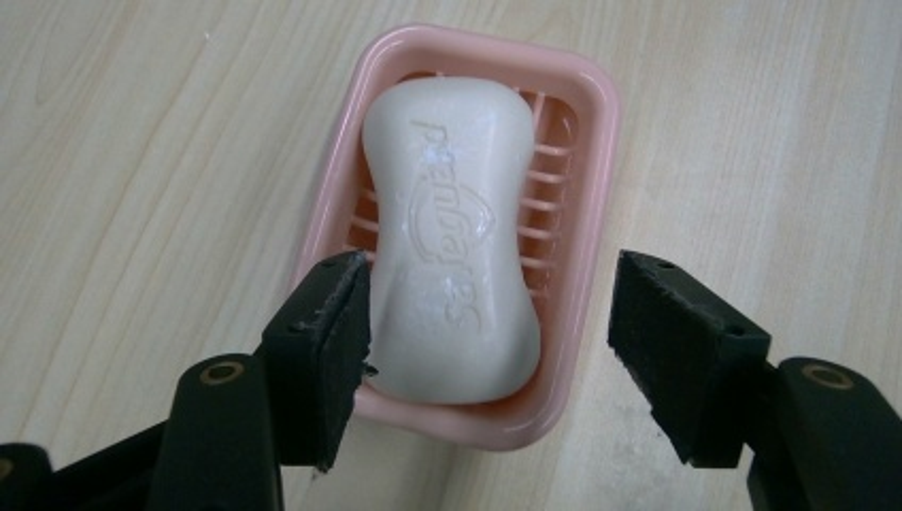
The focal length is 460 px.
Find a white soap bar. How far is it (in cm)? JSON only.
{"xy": [454, 241], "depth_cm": 11.9}
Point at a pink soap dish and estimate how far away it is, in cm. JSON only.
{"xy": [590, 160], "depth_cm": 13.9}
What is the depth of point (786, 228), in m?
0.164
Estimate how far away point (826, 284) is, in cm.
16.1
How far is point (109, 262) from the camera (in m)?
0.169
